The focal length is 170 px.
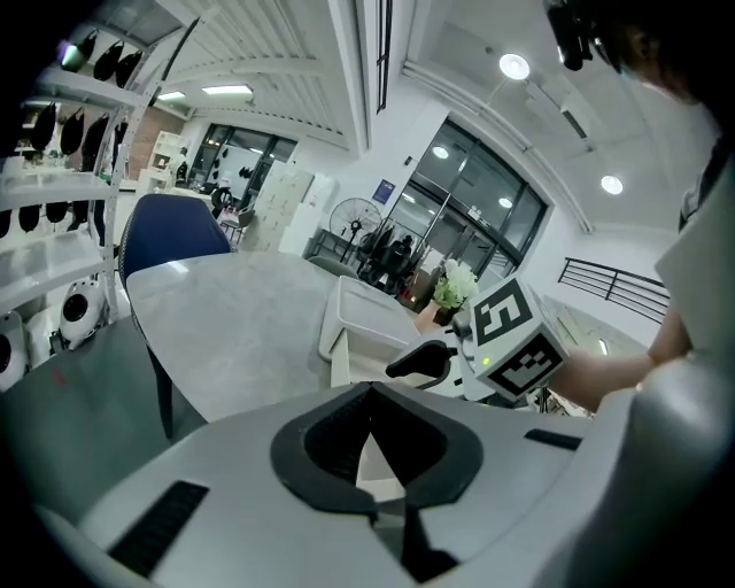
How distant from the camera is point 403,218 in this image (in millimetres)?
3516

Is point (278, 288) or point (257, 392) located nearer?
point (257, 392)

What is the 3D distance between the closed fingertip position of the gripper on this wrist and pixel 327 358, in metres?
0.198

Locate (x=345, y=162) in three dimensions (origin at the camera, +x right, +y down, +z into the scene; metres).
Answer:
(-0.424, -2.685, 2.998)

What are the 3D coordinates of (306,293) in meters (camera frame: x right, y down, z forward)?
(-0.169, -0.003, 0.473)

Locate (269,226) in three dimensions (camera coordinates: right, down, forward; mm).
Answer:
(-1925, -1354, 3059)

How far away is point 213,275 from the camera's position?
31.8 cm

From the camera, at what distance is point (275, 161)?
2667mm

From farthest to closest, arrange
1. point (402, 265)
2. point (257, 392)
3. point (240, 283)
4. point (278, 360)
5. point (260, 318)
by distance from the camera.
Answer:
point (402, 265) → point (240, 283) → point (260, 318) → point (278, 360) → point (257, 392)

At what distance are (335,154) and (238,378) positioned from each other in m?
4.096

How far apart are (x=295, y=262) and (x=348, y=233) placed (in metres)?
2.935

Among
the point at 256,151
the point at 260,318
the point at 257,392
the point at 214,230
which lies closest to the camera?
the point at 257,392

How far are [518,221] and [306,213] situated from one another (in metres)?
5.079

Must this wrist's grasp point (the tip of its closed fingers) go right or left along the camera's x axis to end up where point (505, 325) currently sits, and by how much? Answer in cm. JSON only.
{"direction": "right", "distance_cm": 10.0}

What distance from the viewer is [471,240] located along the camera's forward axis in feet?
11.769

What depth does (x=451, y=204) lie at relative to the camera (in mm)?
3339

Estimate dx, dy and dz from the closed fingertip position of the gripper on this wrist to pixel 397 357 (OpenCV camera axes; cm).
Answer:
(3.8, 3.8, 12.8)

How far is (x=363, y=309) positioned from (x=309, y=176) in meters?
3.467

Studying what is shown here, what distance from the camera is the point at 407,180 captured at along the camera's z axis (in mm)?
3094

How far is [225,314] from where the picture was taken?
9.98 inches

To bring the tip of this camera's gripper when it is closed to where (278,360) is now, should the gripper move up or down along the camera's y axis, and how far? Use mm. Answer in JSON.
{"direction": "down", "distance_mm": 47}

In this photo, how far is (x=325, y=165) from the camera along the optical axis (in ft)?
9.922

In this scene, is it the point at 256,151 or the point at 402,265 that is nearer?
the point at 402,265

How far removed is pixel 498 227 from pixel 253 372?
5.083m

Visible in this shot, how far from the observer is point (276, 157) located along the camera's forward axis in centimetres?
327.1

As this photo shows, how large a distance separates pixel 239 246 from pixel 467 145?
18.689 feet

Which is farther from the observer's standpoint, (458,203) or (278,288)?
(458,203)
